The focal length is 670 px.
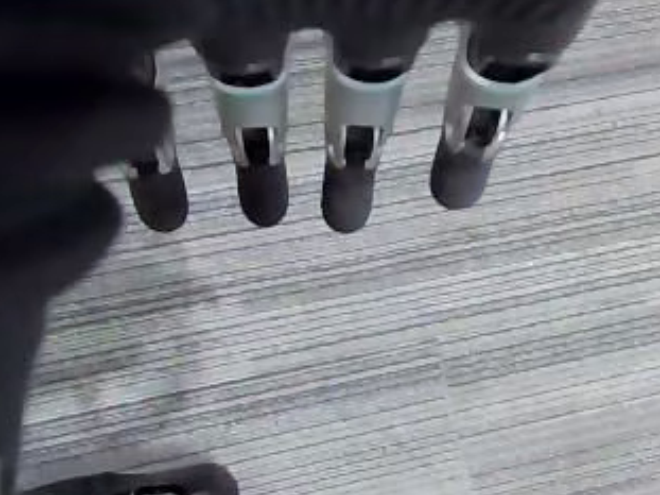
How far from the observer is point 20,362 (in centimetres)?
6.5

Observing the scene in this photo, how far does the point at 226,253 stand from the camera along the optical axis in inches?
22.88

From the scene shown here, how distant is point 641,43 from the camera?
2.307ft

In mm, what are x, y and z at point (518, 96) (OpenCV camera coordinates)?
(39, -31, 150)

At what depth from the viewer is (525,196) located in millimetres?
652

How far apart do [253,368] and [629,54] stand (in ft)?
1.547

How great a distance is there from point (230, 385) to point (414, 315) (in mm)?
178

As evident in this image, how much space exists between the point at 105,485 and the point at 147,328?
135mm

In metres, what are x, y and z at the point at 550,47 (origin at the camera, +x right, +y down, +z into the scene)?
(0.035, -0.032, 0.116)

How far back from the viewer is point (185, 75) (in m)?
0.605

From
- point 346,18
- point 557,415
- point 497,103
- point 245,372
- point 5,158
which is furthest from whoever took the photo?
point 557,415

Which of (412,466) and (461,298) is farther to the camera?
(461,298)

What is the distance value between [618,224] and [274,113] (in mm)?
573

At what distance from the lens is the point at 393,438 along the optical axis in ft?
1.917

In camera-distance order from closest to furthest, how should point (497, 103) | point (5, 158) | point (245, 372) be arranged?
1. point (5, 158)
2. point (497, 103)
3. point (245, 372)

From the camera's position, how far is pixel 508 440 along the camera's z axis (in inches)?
23.76

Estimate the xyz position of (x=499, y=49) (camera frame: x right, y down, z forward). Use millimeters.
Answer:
(26, -30, 110)

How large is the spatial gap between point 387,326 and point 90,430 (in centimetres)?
27.2

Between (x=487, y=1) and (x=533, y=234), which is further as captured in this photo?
(x=533, y=234)

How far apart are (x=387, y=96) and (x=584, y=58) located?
0.582m

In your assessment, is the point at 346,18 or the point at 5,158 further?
the point at 346,18

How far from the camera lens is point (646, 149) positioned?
0.683 meters

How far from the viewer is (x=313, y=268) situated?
0.599m
